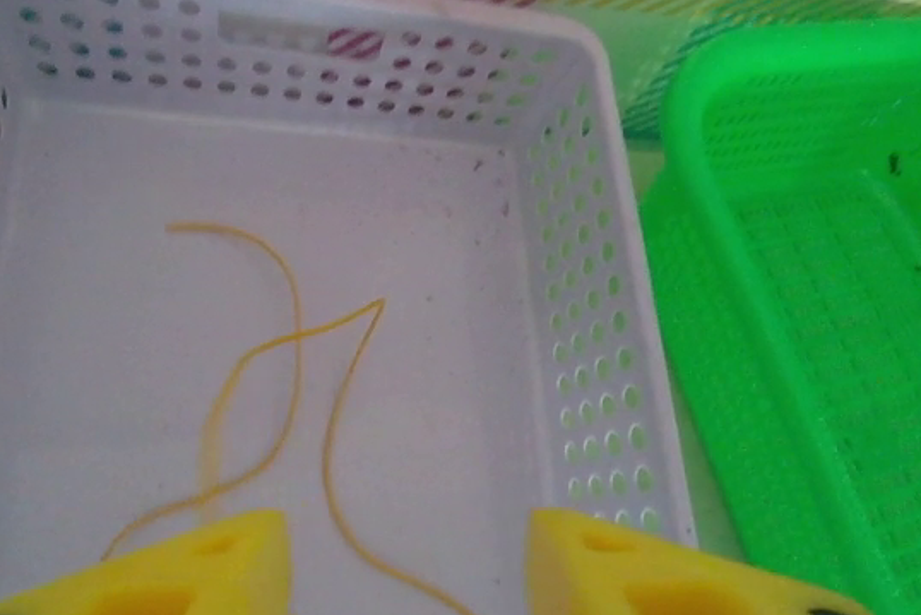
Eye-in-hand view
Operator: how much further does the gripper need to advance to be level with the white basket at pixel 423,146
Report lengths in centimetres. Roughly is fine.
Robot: about 27 centimetres
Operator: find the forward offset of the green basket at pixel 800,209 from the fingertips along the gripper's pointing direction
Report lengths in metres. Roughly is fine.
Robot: about 0.30 metres
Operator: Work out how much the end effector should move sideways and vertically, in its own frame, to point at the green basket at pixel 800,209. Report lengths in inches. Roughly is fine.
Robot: right: 9 inches; down: 2 inches
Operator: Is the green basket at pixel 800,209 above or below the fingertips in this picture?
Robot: above
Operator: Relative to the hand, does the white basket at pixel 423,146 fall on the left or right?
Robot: right
